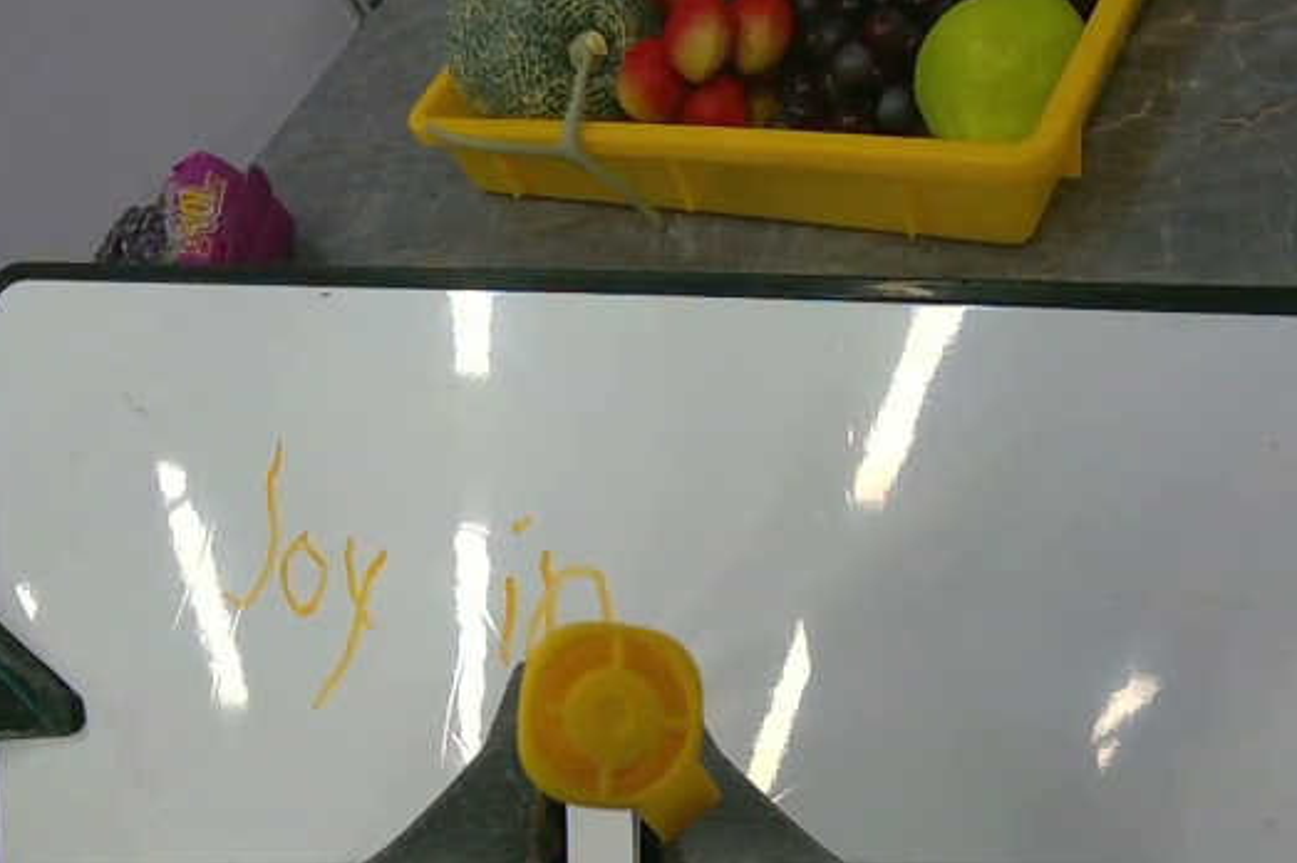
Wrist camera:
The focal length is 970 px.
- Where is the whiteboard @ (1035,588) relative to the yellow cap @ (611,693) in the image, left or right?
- Right
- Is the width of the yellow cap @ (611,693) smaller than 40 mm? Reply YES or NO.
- YES
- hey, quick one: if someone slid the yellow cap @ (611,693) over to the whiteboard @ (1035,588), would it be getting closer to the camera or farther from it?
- Farther
